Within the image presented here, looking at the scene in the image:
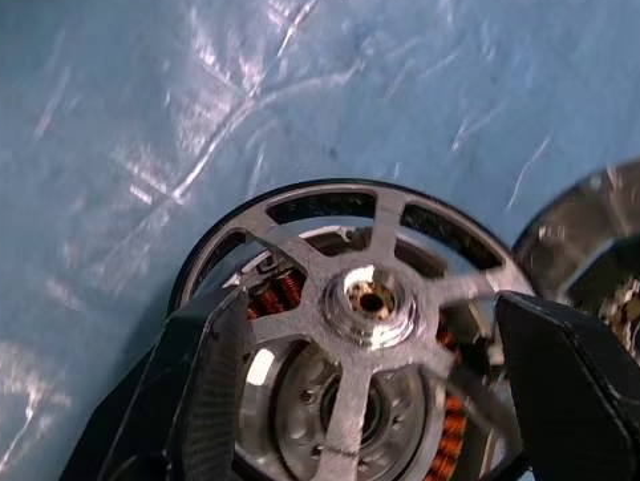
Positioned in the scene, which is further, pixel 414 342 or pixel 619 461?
pixel 414 342

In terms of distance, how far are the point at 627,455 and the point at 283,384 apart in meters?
0.059

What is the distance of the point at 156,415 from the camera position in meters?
0.064

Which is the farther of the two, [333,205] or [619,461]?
[333,205]

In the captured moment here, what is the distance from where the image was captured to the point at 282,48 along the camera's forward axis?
17.3 cm

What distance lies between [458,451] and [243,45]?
13.2 centimetres

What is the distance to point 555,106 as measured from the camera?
0.234 meters

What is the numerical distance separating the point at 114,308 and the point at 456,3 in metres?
0.174

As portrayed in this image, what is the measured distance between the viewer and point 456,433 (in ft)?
0.328

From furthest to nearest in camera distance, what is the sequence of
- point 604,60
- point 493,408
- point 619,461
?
1. point 604,60
2. point 493,408
3. point 619,461

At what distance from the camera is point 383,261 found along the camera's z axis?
0.108 m

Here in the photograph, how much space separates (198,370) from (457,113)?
0.540 ft

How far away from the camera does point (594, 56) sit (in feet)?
0.832

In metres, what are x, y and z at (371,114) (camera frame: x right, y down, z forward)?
(0.018, -0.044, 0.186)

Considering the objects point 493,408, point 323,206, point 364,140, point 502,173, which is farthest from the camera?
point 502,173

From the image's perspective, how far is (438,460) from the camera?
0.100m

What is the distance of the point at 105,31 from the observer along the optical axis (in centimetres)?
14.9

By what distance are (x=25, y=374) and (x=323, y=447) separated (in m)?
0.082

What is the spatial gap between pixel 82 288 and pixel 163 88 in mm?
62

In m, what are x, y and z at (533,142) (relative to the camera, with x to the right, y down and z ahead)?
(0.090, -0.041, 0.224)

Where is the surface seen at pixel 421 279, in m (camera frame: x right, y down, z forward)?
(0.020, 0.008, 0.107)

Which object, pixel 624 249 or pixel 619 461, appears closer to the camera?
pixel 619 461

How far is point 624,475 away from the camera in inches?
2.43
